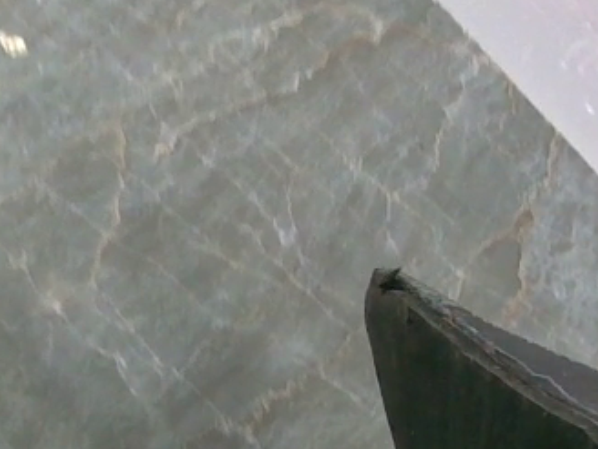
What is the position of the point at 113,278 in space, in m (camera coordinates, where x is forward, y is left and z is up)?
(0.205, 0.050, -0.014)

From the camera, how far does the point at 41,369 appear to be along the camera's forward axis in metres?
0.188

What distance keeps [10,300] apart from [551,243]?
16.6 centimetres

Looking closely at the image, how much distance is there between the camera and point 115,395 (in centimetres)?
19.2

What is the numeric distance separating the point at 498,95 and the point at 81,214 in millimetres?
153

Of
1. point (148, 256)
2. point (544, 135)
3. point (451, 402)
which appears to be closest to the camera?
point (451, 402)

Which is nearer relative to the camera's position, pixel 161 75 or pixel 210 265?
pixel 210 265

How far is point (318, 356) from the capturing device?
21.6 cm

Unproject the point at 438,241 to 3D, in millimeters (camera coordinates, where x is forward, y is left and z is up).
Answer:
(247, -40, -5)

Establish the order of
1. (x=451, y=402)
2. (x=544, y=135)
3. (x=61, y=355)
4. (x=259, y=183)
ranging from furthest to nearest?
1. (x=544, y=135)
2. (x=259, y=183)
3. (x=61, y=355)
4. (x=451, y=402)

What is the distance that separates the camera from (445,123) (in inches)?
10.66

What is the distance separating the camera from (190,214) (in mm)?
222

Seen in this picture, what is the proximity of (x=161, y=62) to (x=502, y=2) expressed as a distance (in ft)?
0.466

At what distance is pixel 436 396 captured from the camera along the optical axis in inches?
4.76

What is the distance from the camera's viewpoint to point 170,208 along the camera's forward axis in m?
0.220

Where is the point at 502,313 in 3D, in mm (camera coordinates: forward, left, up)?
(244, -57, -25)

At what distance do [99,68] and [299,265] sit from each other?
85mm

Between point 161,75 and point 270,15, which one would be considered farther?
point 270,15

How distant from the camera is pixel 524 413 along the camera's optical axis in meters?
0.094

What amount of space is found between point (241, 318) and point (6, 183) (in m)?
0.074

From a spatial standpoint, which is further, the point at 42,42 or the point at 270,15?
the point at 270,15

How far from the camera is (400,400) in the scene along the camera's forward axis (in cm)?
13.7

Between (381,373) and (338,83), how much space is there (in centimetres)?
13.6
